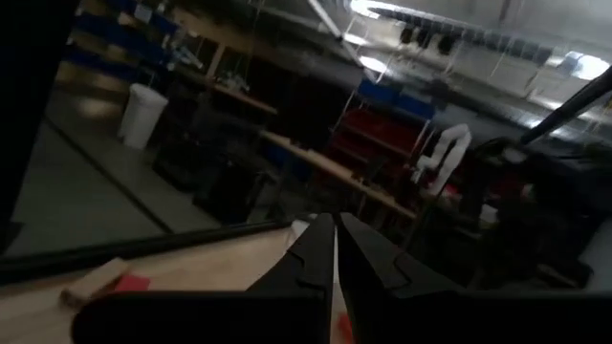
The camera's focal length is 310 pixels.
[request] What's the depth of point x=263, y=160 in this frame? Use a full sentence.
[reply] From where the picture was taken, point x=263, y=160 is about 13.7 ft away.
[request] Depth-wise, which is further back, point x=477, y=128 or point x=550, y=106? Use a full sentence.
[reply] Between point x=477, y=128 and point x=550, y=106, the more distant from the lens is point x=477, y=128.
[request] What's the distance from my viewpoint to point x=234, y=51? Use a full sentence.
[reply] As far as I can tell, point x=234, y=51 is 14.8 ft from the camera.
